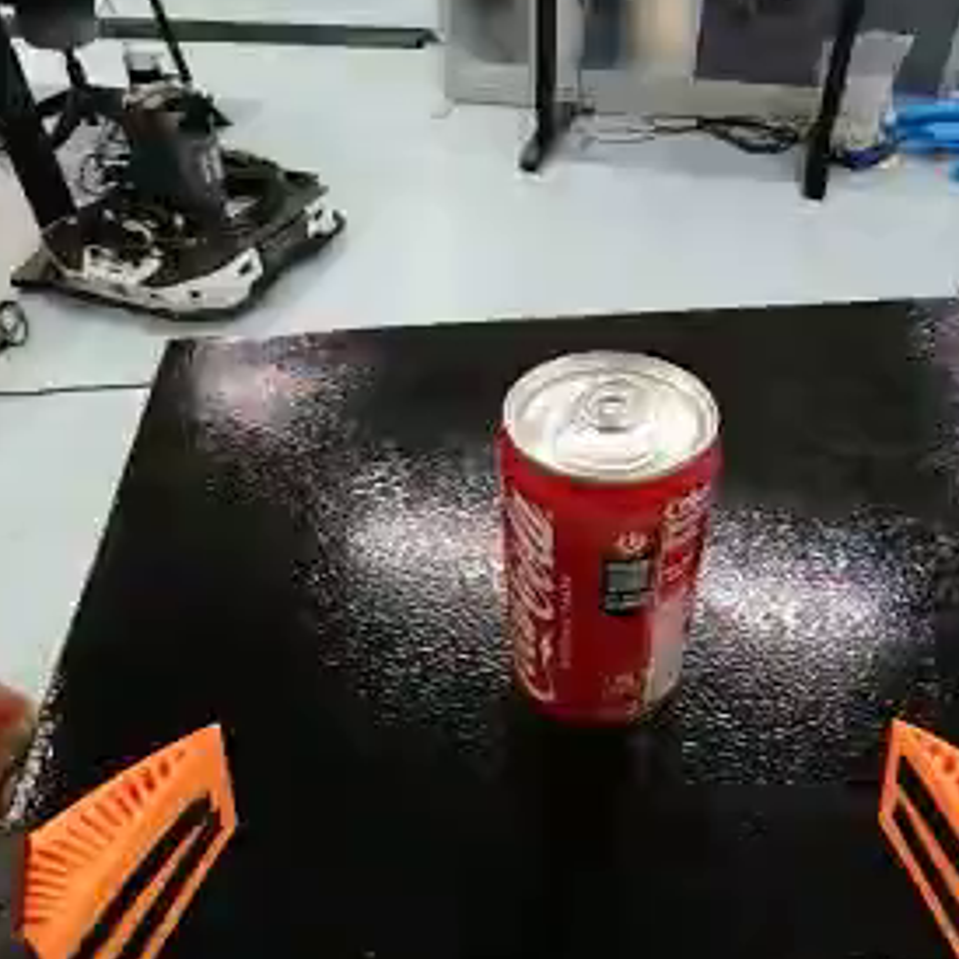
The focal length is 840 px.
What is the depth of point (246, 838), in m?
0.24
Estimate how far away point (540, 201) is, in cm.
243.4
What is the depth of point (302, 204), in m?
2.09
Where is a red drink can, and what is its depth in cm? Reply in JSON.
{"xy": [610, 453], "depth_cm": 20.1}
